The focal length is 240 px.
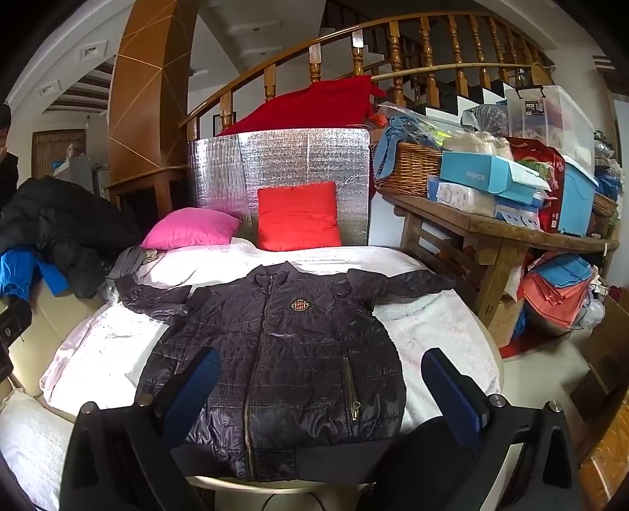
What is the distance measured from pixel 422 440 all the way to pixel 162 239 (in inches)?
39.66

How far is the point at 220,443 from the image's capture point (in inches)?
11.51

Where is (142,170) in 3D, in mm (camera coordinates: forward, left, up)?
(887, 882, 531)

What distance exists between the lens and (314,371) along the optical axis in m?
0.408

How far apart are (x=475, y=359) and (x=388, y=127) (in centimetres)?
85.5

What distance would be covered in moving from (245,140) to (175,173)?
0.416 metres

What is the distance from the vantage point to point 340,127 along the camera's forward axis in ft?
3.510

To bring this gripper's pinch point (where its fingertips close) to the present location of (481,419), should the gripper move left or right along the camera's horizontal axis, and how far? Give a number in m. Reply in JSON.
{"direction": "right", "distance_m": 0.055}

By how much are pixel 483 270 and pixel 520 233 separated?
0.224 meters

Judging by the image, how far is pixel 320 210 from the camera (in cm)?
115.0

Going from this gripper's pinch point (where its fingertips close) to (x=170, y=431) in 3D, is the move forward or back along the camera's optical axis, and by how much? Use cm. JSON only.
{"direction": "back", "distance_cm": 6.8}

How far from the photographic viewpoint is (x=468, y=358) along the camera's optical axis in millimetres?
428

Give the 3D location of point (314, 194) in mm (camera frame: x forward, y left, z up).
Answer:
(1179, 21, 413)

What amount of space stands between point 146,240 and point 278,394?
0.829 meters

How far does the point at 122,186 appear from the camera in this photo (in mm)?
888

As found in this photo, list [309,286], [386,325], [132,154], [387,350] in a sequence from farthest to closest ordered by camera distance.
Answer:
[132,154], [309,286], [386,325], [387,350]

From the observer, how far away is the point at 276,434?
0.306m

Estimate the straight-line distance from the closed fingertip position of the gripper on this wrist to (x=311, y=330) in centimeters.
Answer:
39.6

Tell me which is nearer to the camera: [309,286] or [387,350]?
[387,350]

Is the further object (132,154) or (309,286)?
(132,154)

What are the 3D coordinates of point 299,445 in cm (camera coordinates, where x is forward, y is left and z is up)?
(30.0, 2.9, -25.6)

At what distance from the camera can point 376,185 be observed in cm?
102.6

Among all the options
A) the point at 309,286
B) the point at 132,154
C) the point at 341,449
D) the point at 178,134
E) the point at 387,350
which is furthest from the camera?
the point at 178,134

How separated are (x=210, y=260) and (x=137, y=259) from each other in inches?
12.84

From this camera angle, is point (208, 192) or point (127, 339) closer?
point (127, 339)

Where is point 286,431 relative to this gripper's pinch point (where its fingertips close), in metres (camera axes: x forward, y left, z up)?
(0.180, 0.050, -0.197)

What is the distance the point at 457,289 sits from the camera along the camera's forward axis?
91.3 cm
